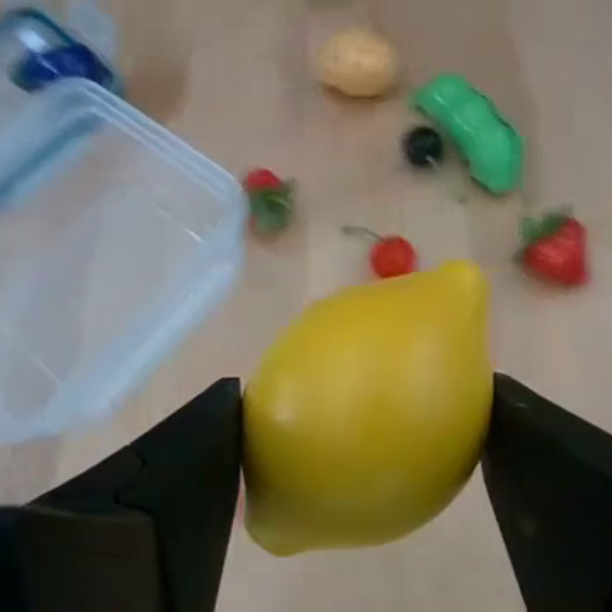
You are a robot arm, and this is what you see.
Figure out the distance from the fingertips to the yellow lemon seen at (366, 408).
2.8 centimetres
